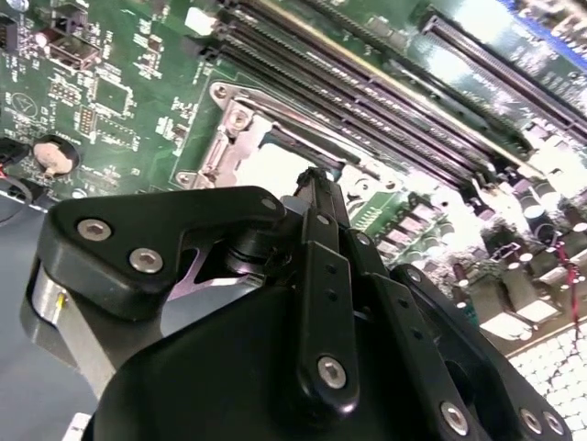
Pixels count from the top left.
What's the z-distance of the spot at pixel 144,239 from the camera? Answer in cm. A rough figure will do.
8 cm
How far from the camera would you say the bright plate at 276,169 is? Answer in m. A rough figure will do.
0.18 m
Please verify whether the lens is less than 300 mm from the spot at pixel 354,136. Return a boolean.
true
